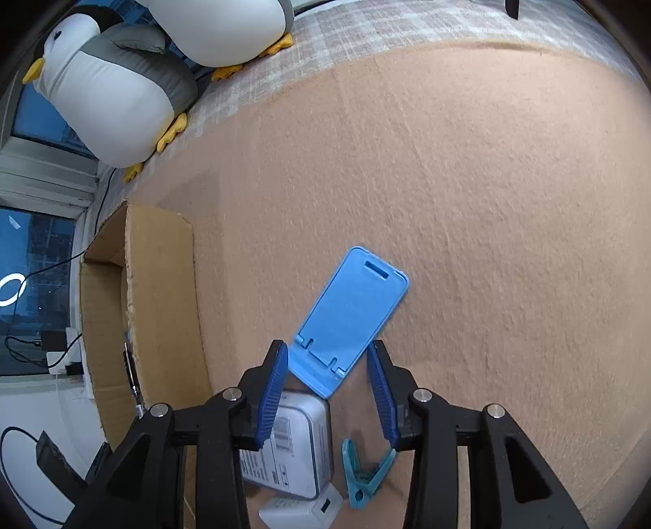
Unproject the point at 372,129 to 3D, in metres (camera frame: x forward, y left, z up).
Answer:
(0.133, -0.029, 0.095)

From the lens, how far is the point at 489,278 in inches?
4.17

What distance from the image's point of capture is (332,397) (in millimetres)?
134

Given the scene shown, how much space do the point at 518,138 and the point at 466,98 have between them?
42 mm

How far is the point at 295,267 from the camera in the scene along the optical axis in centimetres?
14.7

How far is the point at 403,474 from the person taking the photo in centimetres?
11.3

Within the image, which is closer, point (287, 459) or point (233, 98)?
point (287, 459)

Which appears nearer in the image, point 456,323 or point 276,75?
point 456,323

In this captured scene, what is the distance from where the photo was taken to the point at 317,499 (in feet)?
0.370

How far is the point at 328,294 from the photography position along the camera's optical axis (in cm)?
13.3

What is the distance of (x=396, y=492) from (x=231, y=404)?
0.419ft

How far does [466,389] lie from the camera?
0.350ft

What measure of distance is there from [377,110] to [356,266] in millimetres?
105

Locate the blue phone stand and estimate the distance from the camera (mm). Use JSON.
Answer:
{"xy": [350, 318], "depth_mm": 128}

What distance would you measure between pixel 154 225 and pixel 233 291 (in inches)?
3.01

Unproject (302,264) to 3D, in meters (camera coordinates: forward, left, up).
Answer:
(0.145, 0.014, 0.011)

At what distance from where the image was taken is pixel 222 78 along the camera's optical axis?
20.3 centimetres

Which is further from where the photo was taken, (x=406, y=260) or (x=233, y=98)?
(x=233, y=98)
